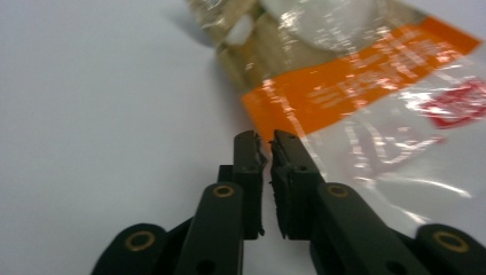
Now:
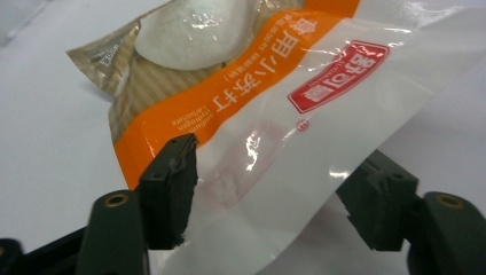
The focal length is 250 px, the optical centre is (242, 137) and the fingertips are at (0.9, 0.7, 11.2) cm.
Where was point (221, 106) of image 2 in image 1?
[350, 92]
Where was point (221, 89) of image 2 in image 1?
[348, 77]
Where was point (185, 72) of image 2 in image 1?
[313, 48]
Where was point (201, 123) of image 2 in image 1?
[332, 102]
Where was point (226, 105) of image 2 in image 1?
[355, 94]
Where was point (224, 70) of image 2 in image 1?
[347, 58]
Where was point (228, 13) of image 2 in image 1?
[352, 5]
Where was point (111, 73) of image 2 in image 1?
[216, 16]
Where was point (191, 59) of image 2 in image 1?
[319, 36]
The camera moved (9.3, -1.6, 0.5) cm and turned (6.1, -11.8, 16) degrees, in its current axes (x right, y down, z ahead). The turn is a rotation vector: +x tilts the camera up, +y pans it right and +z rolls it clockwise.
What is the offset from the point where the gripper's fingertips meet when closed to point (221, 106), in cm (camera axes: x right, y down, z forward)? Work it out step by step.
Match in image 1: (350, 92)
Lens distortion: small
Corrected for the turn = (350, 92) rotated by (-6.1, 11.8, -16) degrees = (399, 77)
Parallax in x = 399 - 221 = 178 px
Pixels from centre = 399 - 242 = 157 px
Depth = (focal length × move right - pixels from centre × move ahead) / parallax = (250 × 9.3 - 157 × 0.5) / 178 = (2325 - 78.5) / 178 = 2246.5 / 178 = 12.6 cm
Right of the camera = (x - centre x) × depth / focal length = (221 - 242) × 12.6 / 250 = -1.1 cm
Down from the camera = (y - centre y) × depth / focal length = (106 - 137) × 12.6 / 250 = -1.6 cm
From the fingertips = (right, down, depth) - fingertips = (-1.1, -1.6, 12.6) - (0.9, 0.7, 11.2) = (-2.0, -2.3, 1.4) cm
Would the fingertips close on that exact spot? no
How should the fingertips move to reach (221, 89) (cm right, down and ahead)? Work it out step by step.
Match in image 1: (348, 77)
Lens distortion: small
Corrected for the turn = (348, 77) rotated by (-6.1, 11.8, -16) degrees = (391, 63)
Parallax in x = 391 - 221 = 170 px
Pixels from centre = 391 - 242 = 149 px
Depth = (focal length × move right - pixels from centre × move ahead) / parallax = (250 × 9.3 - 149 × 0.5) / 170 = (2325 - 74.5) / 170 = 2250.5 / 170 = 13.2 cm
Right of the camera = (x - centre x) × depth / focal length = (221 - 242) × 13.2 / 250 = -1.1 cm
Down from the camera = (y - centre y) × depth / focal length = (89 - 137) × 13.2 / 250 = -2.5 cm
From the fingertips = (right, down, depth) - fingertips = (-1.1, -2.5, 13.2) - (0.9, 0.7, 11.2) = (-2.0, -3.2, 2.0) cm
Would the fingertips close on that exact spot? no
